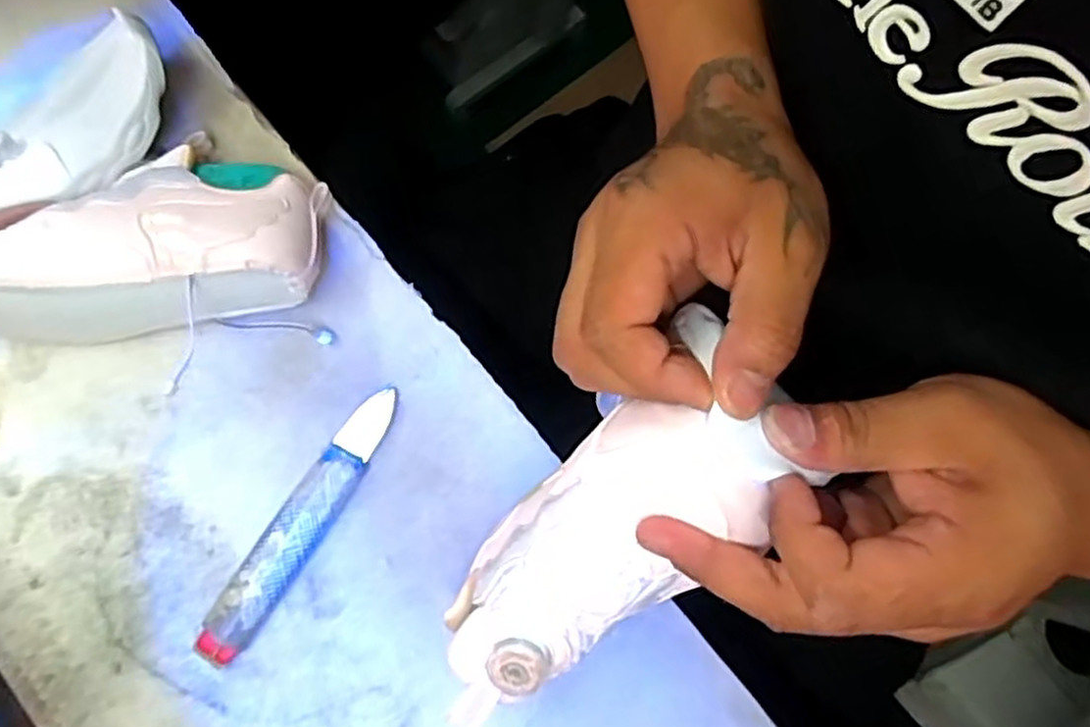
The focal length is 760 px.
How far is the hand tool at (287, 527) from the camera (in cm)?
42.3
